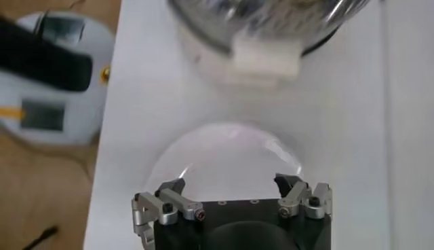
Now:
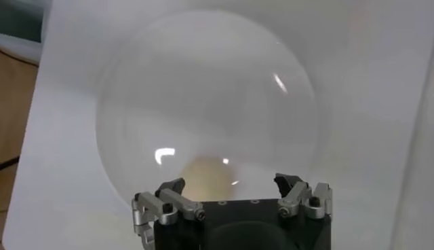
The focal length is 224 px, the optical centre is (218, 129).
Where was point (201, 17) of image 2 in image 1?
[207, 131]
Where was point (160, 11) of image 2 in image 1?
[176, 128]
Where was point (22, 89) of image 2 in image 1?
[42, 170]
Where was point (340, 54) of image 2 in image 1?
[314, 136]
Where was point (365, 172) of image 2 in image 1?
[353, 227]
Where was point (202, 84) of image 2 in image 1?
[214, 178]
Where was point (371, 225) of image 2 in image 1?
out of view
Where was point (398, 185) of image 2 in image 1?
[382, 233]
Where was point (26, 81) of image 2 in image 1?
[45, 162]
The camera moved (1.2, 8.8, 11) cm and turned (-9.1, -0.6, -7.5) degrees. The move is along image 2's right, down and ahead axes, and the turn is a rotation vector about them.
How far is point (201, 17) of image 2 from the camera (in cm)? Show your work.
Match in image 1: (207, 131)
Lens distortion: small
Corrected for the turn = (207, 131) rotated by (9.1, 0.6, 7.5) degrees = (211, 94)
Parallax in y = 94 - 17 = 77 px
Pixels from centre = 94 - 129 = -35 px
Depth = (focal length * move down - pixels from centre * move ahead) / parallax = (224 * 8.8 - (-35) * 11) / 77 = (1971.2 - (-385)) / 77 = 2356.2 / 77 = 30.6 cm
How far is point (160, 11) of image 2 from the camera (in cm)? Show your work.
Match in image 1: (176, 128)
Lens distortion: small
Corrected for the turn = (176, 128) rotated by (9.1, 0.6, 7.5) degrees = (181, 87)
Parallax in y = 87 - 11 = 76 px
Pixels from centre = 87 - 129 = -42 px
Depth = (focal length * move down - pixels from centre * move ahead) / parallax = (224 * 8.8 - (-42) * 11) / 76 = (1971.2 - (-462)) / 76 = 2433.2 / 76 = 32.0 cm
